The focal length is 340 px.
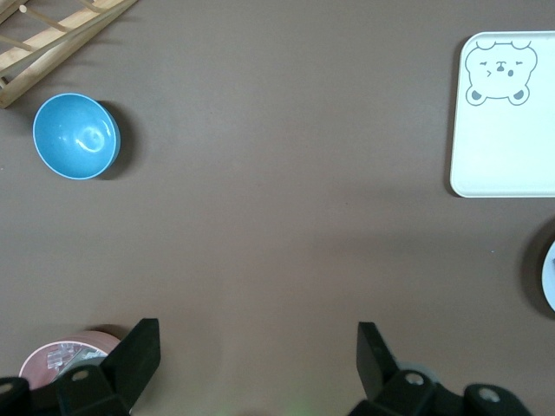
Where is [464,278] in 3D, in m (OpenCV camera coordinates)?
(0.339, 0.123, 0.615)

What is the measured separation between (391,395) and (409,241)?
545 mm

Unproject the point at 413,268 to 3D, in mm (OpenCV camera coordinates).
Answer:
(243, 103, 614)

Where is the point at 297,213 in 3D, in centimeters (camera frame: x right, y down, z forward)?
(3.0, 0.3, 59.9)

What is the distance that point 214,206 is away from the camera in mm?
599

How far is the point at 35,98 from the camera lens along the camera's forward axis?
0.572m

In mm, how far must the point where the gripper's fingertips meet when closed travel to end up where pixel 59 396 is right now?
87

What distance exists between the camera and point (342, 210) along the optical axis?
0.597m

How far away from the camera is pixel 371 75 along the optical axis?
555 mm

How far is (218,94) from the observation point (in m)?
0.565

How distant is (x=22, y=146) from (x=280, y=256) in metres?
0.495

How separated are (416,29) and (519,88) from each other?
197 mm

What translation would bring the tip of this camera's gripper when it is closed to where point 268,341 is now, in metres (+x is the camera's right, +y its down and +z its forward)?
(-0.012, 0.186, 0.479)

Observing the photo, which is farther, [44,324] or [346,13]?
[44,324]

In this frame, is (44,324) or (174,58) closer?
(174,58)

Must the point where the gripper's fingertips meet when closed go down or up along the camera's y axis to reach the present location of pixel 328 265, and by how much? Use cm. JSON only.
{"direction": "down", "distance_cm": 3.6}

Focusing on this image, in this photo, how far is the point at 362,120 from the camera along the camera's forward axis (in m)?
0.568

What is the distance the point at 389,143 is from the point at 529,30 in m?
0.278

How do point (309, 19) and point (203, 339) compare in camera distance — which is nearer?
point (309, 19)

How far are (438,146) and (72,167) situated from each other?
0.620 metres

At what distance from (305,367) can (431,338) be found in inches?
9.72

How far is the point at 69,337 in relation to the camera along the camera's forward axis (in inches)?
24.01

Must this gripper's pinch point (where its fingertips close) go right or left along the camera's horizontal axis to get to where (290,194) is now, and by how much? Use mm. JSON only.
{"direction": "right", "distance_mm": 29}

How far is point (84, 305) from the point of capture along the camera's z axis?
2.092ft

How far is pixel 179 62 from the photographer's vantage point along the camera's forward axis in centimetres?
55.7
